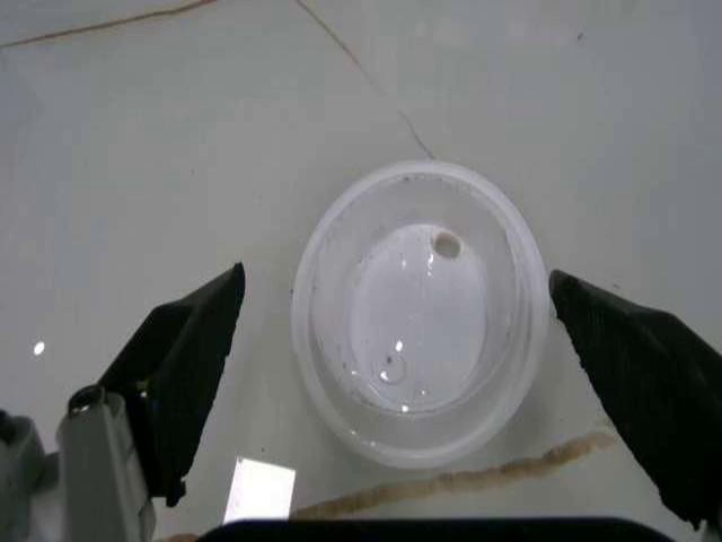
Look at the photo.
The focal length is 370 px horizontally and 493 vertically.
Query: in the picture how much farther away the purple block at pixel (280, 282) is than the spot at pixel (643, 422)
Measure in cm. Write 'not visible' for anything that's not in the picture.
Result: not visible
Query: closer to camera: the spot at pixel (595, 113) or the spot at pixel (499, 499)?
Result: The spot at pixel (499, 499), by the look of it.
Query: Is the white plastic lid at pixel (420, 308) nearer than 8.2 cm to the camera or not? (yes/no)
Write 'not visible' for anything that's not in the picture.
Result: no
